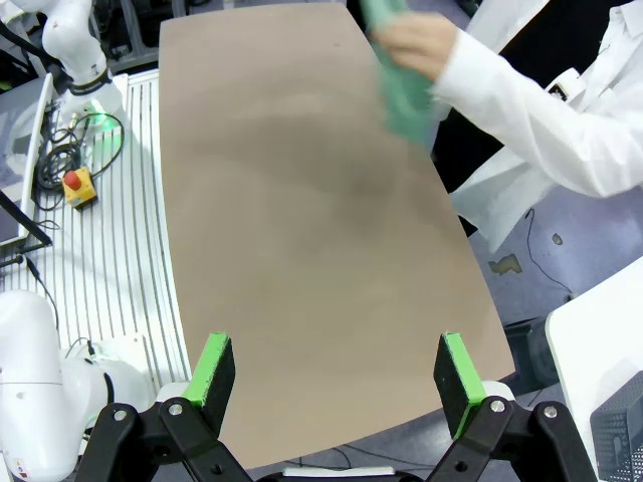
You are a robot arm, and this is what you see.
1. From pixel (253, 92), how far is pixel (220, 296), in inches? Tell me briefly.
Going straight from pixel (253, 92) to pixel (220, 296) covers 19.6 in.
2. What's the depth to pixel (220, 296), in inches? Tell me briefly.
In camera coordinates, pixel (220, 296) has a depth of 24.8 in.
3. In terms of distance to the camera, which is greater: pixel (526, 376) or pixel (249, 435)? Tell me briefly.
Depth comparison of pixel (526, 376) and pixel (249, 435): the farther is pixel (526, 376).
